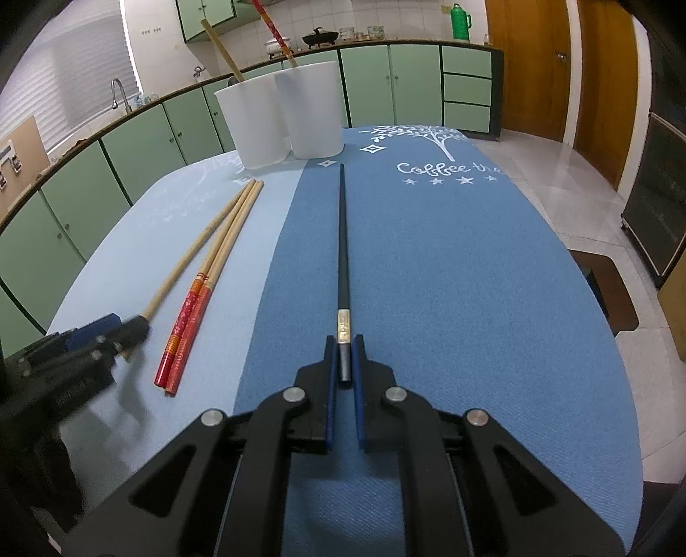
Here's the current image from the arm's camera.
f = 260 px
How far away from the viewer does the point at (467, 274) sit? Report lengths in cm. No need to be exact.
around 15cm

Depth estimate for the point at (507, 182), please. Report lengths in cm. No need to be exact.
around 22cm

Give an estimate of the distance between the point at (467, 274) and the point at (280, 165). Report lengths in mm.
around 268mm

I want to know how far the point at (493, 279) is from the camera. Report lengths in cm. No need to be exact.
around 14cm

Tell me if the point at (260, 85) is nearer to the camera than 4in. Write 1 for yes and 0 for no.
0

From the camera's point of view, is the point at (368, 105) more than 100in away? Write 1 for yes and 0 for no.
0

